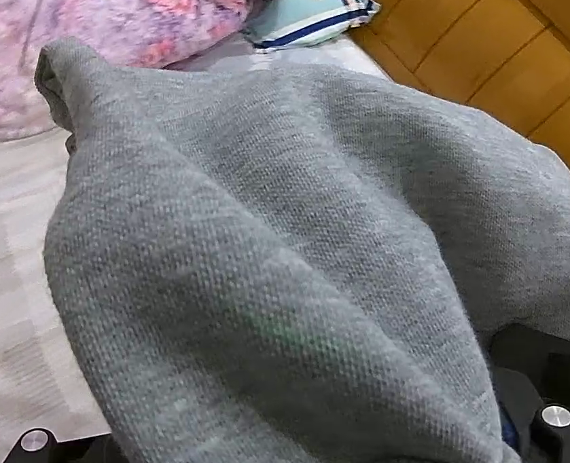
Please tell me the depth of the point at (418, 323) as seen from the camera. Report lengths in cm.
6.7
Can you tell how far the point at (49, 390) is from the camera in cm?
40.3
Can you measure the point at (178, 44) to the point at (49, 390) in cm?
66.0
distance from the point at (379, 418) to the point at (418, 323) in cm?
1.8
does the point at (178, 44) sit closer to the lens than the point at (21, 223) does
nope
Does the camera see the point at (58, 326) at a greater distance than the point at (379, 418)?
yep
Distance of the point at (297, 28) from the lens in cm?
96.1
